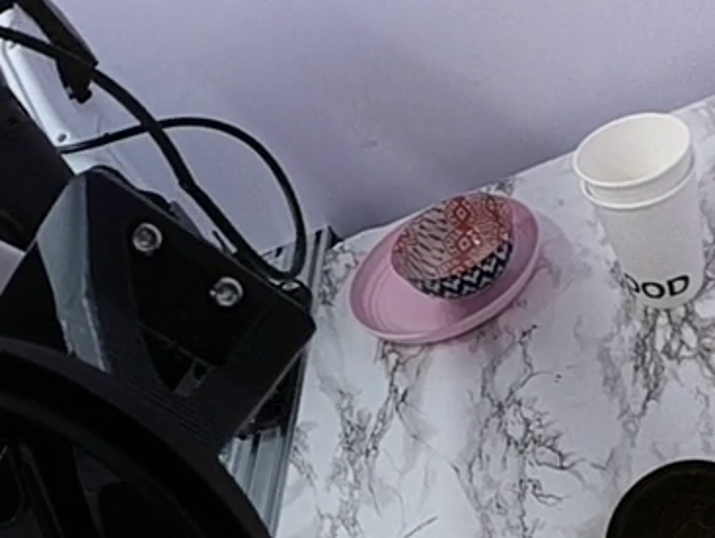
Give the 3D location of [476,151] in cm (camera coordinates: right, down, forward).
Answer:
(14.2, -13.8, 78.1)

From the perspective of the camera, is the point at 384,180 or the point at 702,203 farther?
the point at 384,180

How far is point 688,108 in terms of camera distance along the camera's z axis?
26.39 inches

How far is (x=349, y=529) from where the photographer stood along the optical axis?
47.3 cm

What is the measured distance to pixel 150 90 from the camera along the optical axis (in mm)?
745

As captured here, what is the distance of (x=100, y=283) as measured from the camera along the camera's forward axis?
0.11m

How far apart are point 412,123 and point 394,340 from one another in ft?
0.93

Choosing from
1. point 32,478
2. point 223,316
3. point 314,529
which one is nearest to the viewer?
point 32,478

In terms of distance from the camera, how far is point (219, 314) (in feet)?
0.49

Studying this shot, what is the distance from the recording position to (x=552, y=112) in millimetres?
746

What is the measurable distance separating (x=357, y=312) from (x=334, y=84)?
0.27 metres

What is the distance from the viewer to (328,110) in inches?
29.86

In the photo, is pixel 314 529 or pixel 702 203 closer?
pixel 314 529

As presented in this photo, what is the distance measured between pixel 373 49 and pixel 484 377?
38.3cm

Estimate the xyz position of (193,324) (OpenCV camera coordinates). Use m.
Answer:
(-0.036, 0.012, 0.146)

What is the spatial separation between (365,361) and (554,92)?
1.239ft

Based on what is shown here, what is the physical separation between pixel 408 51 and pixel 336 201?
21.1 cm

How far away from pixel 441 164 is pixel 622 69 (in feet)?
0.80

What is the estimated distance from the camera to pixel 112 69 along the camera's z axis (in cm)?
72.8

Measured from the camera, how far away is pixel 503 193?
0.72 metres

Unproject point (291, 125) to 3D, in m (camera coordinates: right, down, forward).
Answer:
(-0.075, -0.167, 0.771)

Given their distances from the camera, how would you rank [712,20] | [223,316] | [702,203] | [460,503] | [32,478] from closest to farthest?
1. [32,478]
2. [223,316]
3. [460,503]
4. [702,203]
5. [712,20]

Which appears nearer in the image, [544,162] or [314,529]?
[314,529]
